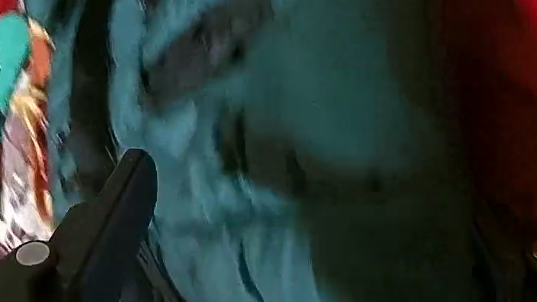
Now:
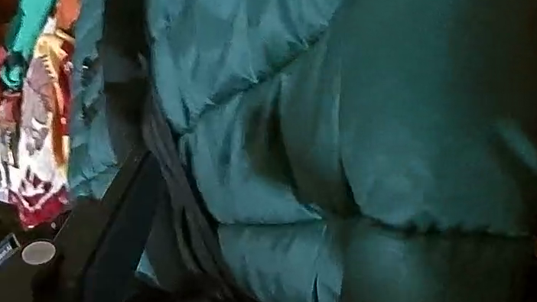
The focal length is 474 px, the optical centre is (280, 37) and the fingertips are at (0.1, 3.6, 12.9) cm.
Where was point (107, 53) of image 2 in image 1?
[77, 139]
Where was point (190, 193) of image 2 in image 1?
[163, 280]
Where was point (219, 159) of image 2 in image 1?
[188, 269]
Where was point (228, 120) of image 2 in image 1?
[192, 250]
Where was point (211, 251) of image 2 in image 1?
out of view
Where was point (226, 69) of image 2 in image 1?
[184, 208]
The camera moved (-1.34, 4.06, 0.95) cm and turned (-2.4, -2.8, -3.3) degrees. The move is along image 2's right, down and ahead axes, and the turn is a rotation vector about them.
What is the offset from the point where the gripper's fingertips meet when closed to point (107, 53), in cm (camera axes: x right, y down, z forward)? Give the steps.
Match in image 1: (77, 139)
Lens distortion: too large to triangulate
Depth by eye ≈ 28.2 cm
Right of the camera ≈ -10.8 cm
Down from the camera ≈ 1.0 cm
From the fingertips = (right, down, depth) − fingertips = (-10.8, 1.0, 28.2) − (0.1, 3.6, 12.9) = (-10.9, -2.6, 15.3) cm
Would the fingertips close on that exact spot? no
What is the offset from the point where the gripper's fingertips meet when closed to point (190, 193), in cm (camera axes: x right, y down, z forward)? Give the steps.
Match in image 1: (163, 280)
Lens distortion: too large to triangulate
Depth by eye ≈ 20.2 cm
Right of the camera ≈ -4.1 cm
Down from the camera ≈ 7.0 cm
From the fingertips = (right, down, depth) − fingertips = (-4.1, 7.0, 20.2) − (0.1, 3.6, 12.9) = (-4.2, 3.4, 7.3) cm
Would the fingertips close on that exact spot? no
